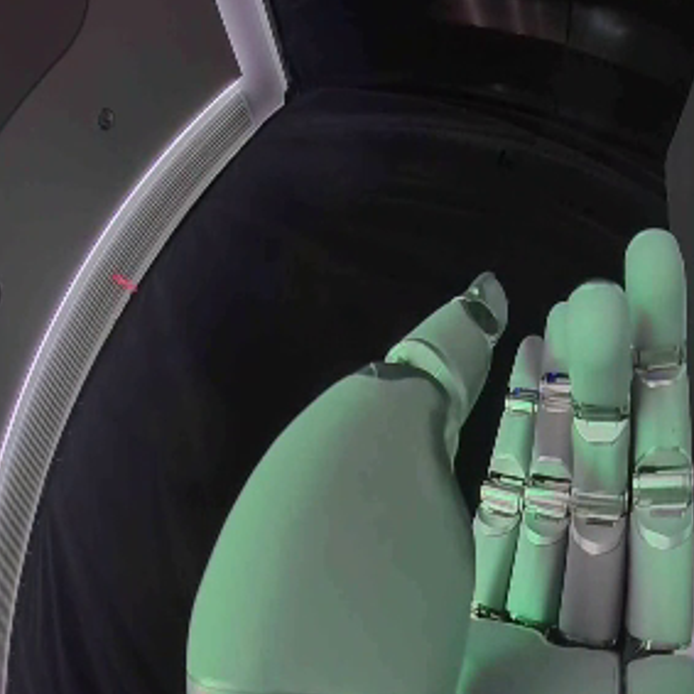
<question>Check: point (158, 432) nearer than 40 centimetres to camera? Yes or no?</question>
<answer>No.</answer>
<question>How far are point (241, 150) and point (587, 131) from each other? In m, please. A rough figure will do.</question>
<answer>About 1.33 metres apart.</answer>
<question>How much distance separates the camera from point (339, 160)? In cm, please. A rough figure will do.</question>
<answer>It's 107 centimetres away.</answer>
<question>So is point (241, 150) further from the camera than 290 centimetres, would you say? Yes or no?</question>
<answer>No.</answer>
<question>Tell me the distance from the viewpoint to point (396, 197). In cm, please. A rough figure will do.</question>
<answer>Point (396, 197) sits about 89 centimetres away.</answer>
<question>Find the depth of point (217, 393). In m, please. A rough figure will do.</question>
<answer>The depth is 0.80 metres.</answer>
